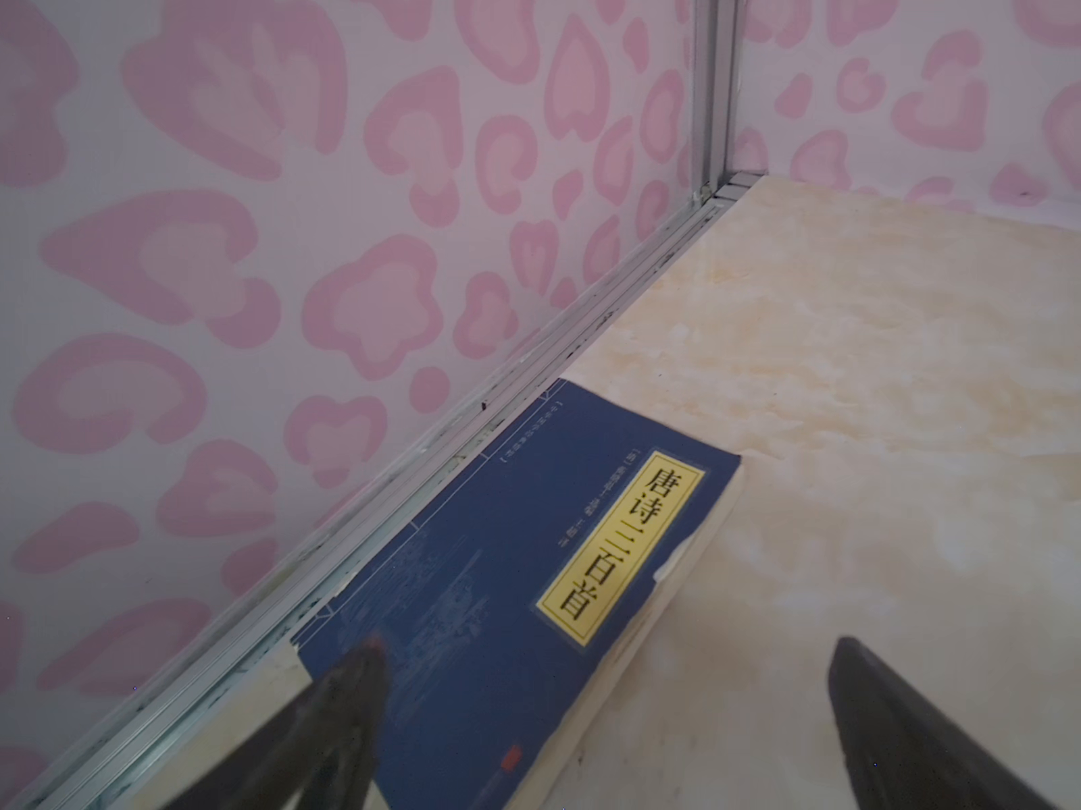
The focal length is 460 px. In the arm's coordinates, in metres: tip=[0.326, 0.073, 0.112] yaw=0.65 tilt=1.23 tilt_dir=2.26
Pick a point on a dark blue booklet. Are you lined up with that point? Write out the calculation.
Dark blue booklet: at (504, 560)
Where the gripper would land if lowered straight down: (629, 756)
Error right in the picture ≈ -0.053 m
Error up in the picture ≈ 0.067 m
Picture right, in the arm's axes = (cos(yaw), sin(yaw)) = (cos(0.65), sin(0.65)) = (0.796, 0.605)
Picture up, in the arm's axes = (-sin(yaw), cos(yaw)) = (-0.605, 0.796)
Move = error right × picture right + error up × picture up = -0.053 × (0.796, 0.605) + 0.067 × (-0.605, 0.796) = (-0.083, 0.021) m
Goal = tip + move = (0.326, 0.073) + (-0.083, 0.021) = (0.243, 0.094) m
Length of the move = √((-0.083)² + 0.021²) = 0.086 m
Lined up (within 0.02 m)? 0.086 ≥ 0.02, so no
